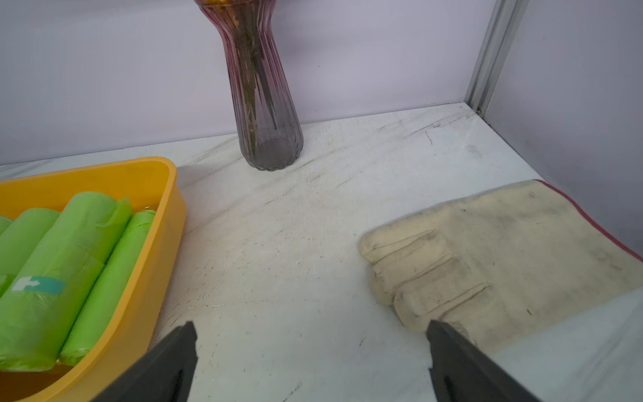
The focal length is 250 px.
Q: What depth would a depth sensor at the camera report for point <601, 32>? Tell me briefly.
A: By my estimate, point <601, 32> is 12.3 in from the camera.
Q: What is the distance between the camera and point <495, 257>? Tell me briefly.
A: The camera is separated from point <495, 257> by 10.5 in.
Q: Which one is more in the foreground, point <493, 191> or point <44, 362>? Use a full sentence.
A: Comparing how far point <493, 191> and point <44, 362> are from the camera, the nearer is point <44, 362>.
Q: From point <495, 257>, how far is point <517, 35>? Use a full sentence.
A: In the real scene, point <495, 257> and point <517, 35> are separated by 14.7 in, point to point.
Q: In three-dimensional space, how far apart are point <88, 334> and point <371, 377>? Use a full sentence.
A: The vector from point <88, 334> to point <371, 377> has a length of 8.8 in.
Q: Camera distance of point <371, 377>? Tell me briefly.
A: Point <371, 377> sits 8.4 in from the camera.
